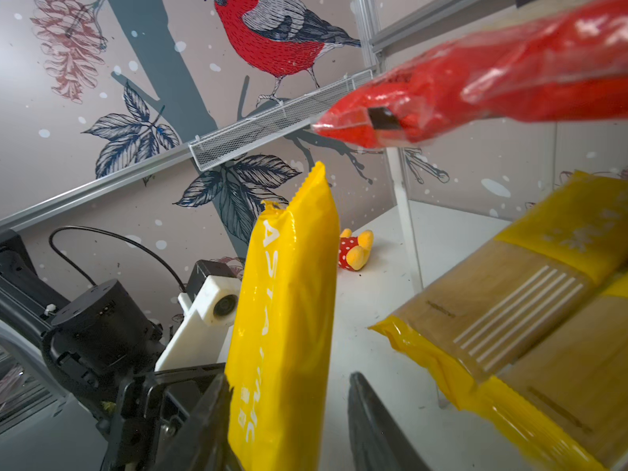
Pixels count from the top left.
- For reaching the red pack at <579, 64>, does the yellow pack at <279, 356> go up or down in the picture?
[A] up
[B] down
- [A] up
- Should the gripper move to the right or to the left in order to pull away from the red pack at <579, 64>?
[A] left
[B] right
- [A] left
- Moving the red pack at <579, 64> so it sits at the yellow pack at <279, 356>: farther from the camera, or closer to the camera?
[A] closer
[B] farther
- [B] farther
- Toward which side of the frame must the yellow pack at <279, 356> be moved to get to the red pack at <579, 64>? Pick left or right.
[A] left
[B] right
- [B] right
